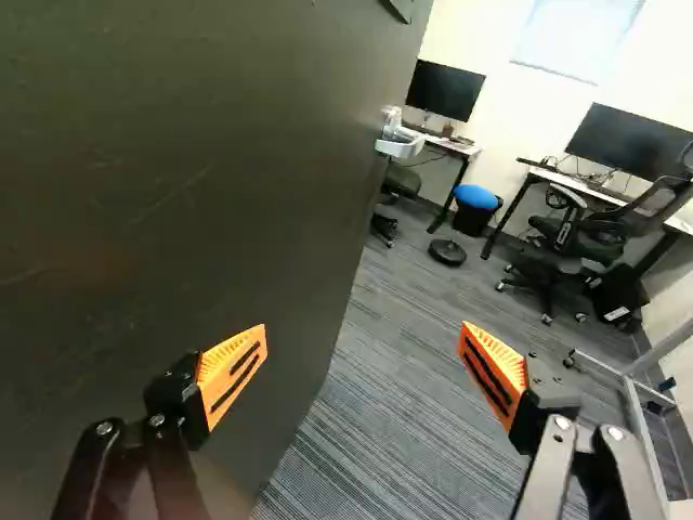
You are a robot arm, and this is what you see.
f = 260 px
**Question:** What's nearer the camera in this picture, the surface at [449, 229] or the surface at [414, 180]?
**Answer:** That's the surface at [414, 180].

**Question:** distance from camera to the surface at [603, 87]?
**Answer:** It's 1.90 metres away.

**Question:** Depth estimate for the surface at [509, 427], please.
**Answer:** Somewhere near 0.12 metres.

**Question:** Tell me how far it is between the surface at [496, 153] and the surface at [414, 180].
**Answer:** Roughly 1.10 metres.

**Question:** Can you measure the surface at [467, 320] to the surface at [417, 434]?
**Answer:** roughly 0.82 metres

